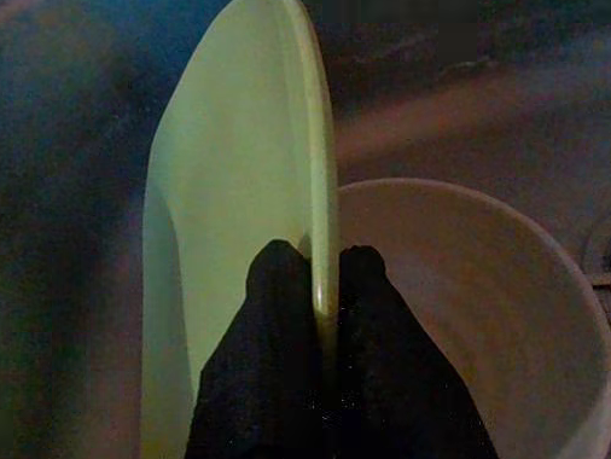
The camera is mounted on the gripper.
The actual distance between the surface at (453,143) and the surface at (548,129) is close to 2.3 inches.
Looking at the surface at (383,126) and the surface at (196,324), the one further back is the surface at (383,126).
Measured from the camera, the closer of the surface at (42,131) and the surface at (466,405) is the surface at (466,405).
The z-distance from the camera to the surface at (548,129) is 12.2 inches.
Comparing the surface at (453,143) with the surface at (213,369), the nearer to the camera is the surface at (213,369).
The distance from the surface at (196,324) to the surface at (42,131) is 6.8 inches.
